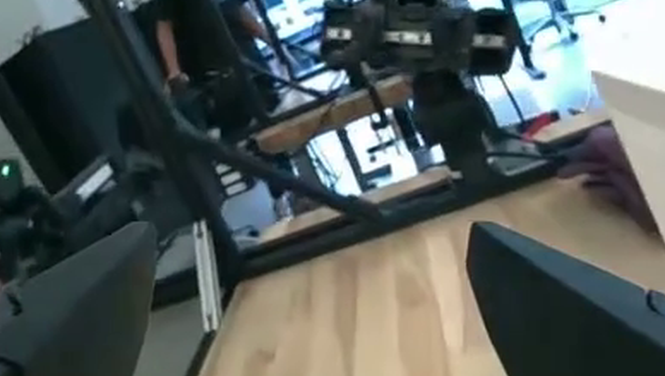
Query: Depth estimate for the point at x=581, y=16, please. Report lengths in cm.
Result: About 412.2 centimetres.
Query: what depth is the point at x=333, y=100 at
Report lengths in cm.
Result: About 187.9 centimetres from the camera.
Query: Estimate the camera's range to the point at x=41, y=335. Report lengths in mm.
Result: The camera is 61 millimetres from the point at x=41, y=335.
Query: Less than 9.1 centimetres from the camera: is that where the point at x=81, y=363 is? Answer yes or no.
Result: yes
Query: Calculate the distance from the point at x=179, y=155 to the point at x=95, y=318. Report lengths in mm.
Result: Best guess: 724 millimetres.
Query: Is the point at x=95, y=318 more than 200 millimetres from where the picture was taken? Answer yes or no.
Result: no
